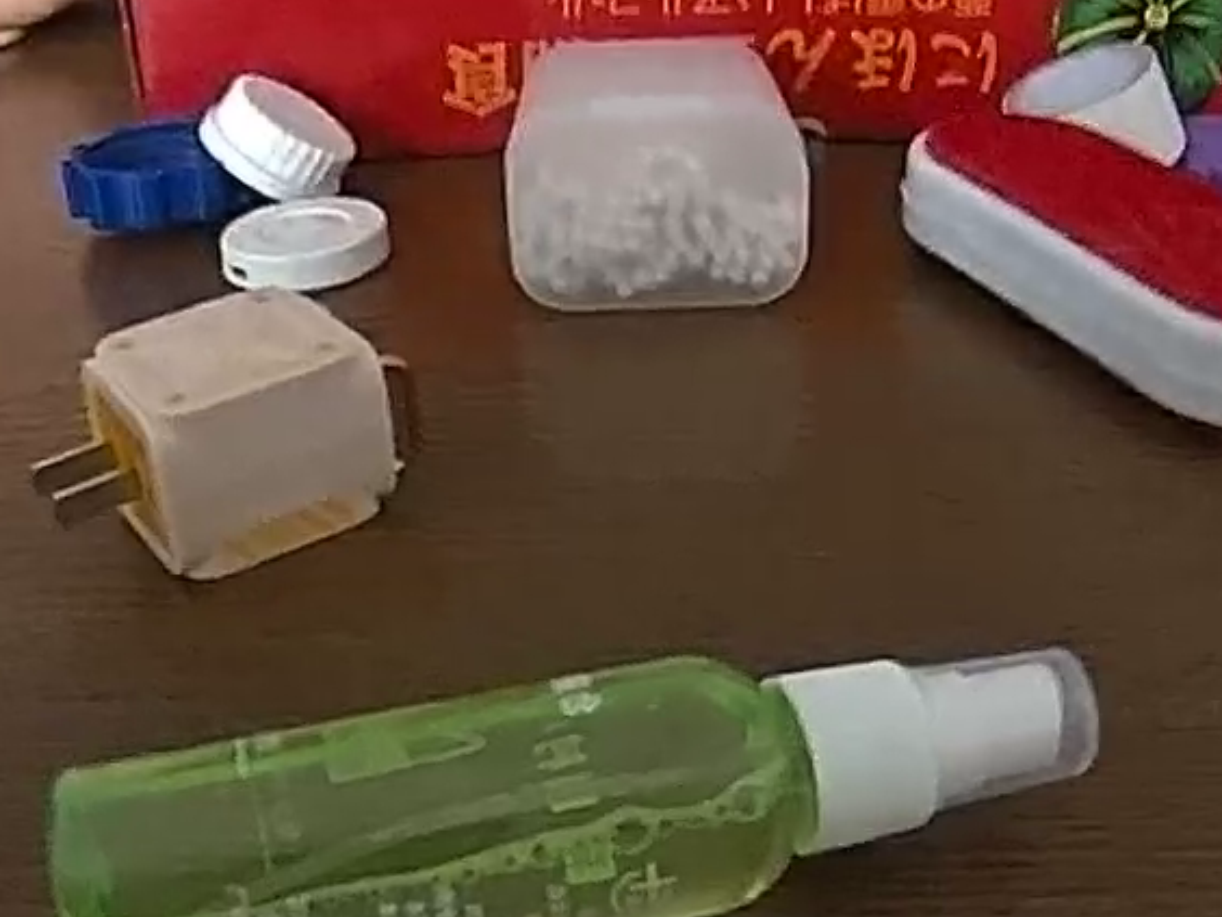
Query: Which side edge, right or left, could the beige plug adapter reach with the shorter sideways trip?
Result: Left
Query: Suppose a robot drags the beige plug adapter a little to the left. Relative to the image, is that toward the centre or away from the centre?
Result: Away from the centre
